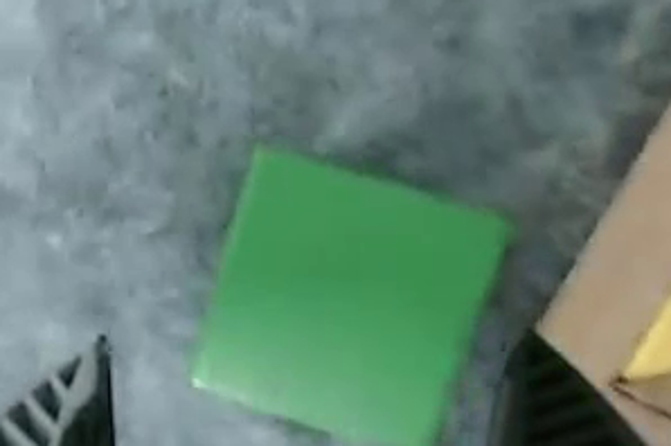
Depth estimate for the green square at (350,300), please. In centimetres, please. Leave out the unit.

14

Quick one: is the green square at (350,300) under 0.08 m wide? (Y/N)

Y

